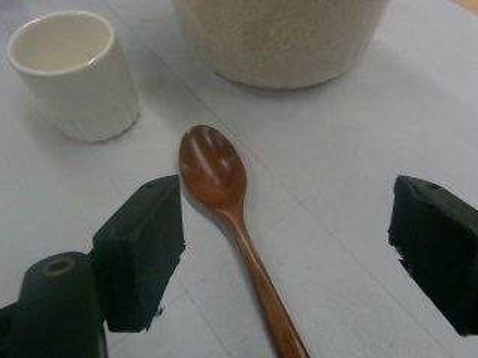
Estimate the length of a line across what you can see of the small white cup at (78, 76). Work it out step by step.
Real size ≈ 6.0 cm
Edges: (33, 94), (125, 58)
Size in the image = √((125 − 33)² + (94 − 58)²) = 99 px
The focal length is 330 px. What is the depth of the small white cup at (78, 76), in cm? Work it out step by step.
Distance from the camera = focal length × real size / size in the image = 330 × 6.0 / 99 = 20.0 cm
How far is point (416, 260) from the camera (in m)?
0.09
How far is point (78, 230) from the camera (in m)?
0.21
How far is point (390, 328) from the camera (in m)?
0.18
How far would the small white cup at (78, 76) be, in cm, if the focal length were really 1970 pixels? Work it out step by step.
Distance from the camera = focal length × real size / size in the image = 1970 × 6.0 / 99 = 119.4 cm
